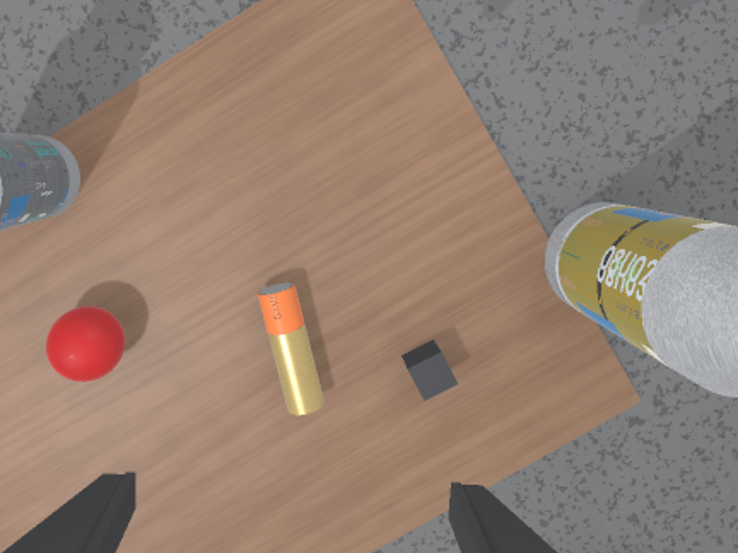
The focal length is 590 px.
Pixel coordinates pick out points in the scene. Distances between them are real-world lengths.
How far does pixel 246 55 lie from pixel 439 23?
0.10m

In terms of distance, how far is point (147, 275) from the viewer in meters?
0.32

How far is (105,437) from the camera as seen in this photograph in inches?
13.41

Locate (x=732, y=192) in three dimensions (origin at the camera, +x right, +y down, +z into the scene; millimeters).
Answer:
(200, -49, 347)

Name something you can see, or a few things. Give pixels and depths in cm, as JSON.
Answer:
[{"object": "cube", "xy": [429, 369], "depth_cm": 32.8}, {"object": "battery", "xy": [291, 349], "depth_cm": 31.8}, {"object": "ball", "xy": [86, 343], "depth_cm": 28.9}]

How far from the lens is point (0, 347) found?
323 millimetres

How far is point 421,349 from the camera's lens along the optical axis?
0.34 m

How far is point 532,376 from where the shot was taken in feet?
1.17

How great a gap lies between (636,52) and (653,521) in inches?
10.87

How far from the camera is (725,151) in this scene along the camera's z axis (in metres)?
0.34

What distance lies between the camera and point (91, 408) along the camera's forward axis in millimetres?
336

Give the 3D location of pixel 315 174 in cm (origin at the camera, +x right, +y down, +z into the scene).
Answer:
(-3.0, -5.6, 31.9)

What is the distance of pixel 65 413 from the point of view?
1.099ft
